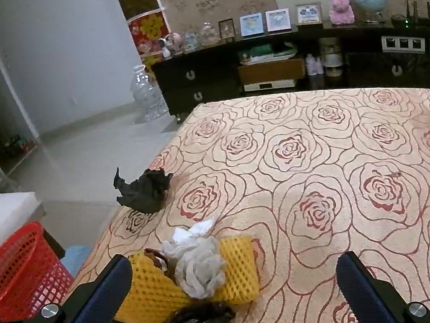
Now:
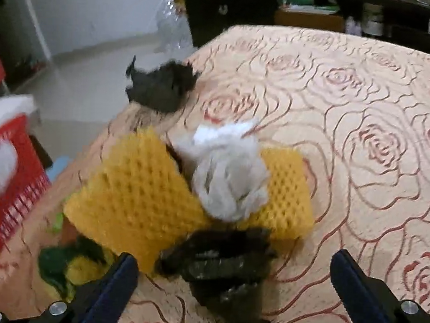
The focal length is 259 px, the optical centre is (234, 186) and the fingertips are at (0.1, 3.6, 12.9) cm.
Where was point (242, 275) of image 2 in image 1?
out of view
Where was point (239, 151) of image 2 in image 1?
[201, 251]
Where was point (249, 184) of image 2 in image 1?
[210, 274]
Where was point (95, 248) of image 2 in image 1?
out of view
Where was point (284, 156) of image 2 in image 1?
[237, 244]
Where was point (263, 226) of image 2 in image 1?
[225, 298]
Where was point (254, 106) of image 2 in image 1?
[217, 197]
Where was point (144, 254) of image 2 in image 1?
out of view
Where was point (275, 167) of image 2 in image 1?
[231, 253]
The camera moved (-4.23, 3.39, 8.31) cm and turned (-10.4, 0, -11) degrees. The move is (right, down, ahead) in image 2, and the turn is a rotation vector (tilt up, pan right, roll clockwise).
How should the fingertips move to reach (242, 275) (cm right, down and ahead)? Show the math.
Match in image 1: out of view, so can't triangulate
Depth by eye ≈ 12.0 cm
Right of the camera ≈ 0.4 cm
Down from the camera ≈ 4.3 cm
From the fingertips = (right, down, depth) - fingertips = (0.4, 4.3, 12.0) - (0.1, 3.6, 12.9) = (0.3, 0.7, -0.9) cm
Between the fingers? yes
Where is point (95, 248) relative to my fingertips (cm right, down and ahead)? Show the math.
Match in image 1: out of view, so can't triangulate
Depth by eye ≈ 15.2 cm
Right of the camera ≈ -9.3 cm
Down from the camera ≈ 4.1 cm
From the fingertips = (right, down, depth) - fingertips = (-9.3, 4.1, 15.2) - (0.1, 3.6, 12.9) = (-9.4, 0.5, 2.3) cm
Between the fingers? no
